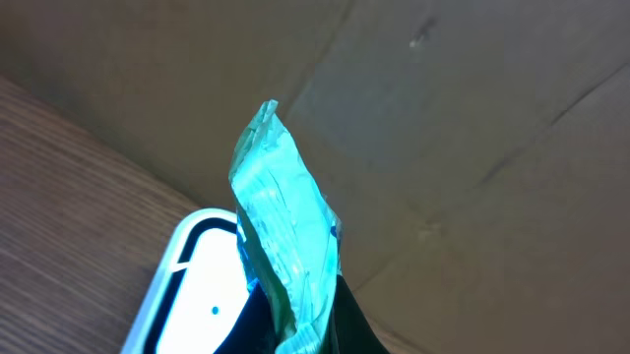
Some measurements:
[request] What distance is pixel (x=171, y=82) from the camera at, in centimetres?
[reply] 26.2 cm
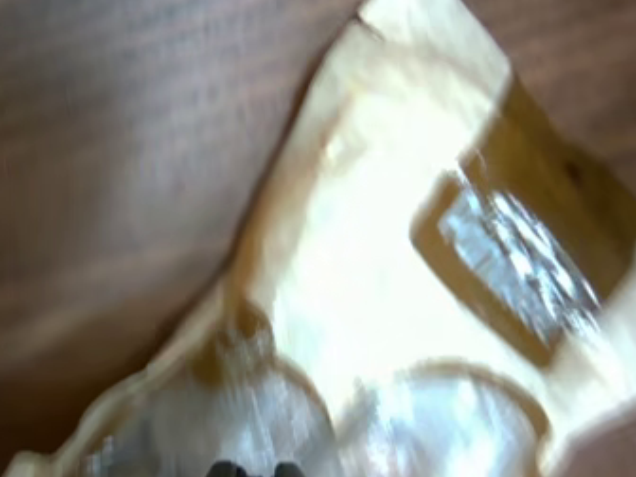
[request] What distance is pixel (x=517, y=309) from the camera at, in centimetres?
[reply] 17.9 cm
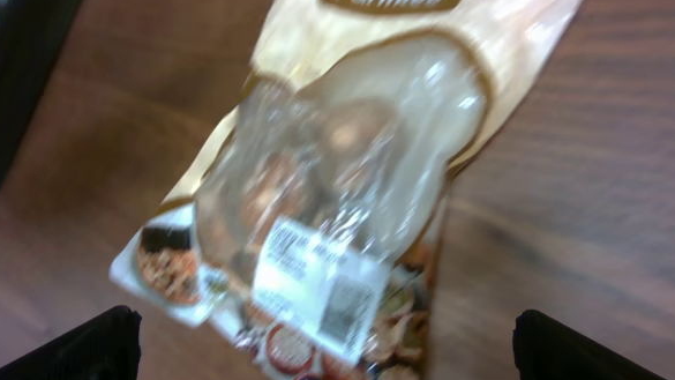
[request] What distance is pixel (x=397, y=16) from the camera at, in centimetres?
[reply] 16.7 cm
